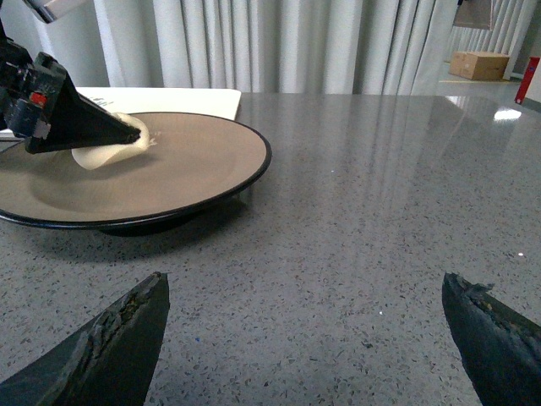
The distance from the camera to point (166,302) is 10cm.
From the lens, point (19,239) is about 25cm away.
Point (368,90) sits 71cm from the camera.
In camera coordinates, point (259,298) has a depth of 21cm.
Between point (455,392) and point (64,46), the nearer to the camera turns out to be point (455,392).
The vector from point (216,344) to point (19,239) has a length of 19cm.
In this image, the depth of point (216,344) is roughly 18cm.
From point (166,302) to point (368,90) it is 71cm.
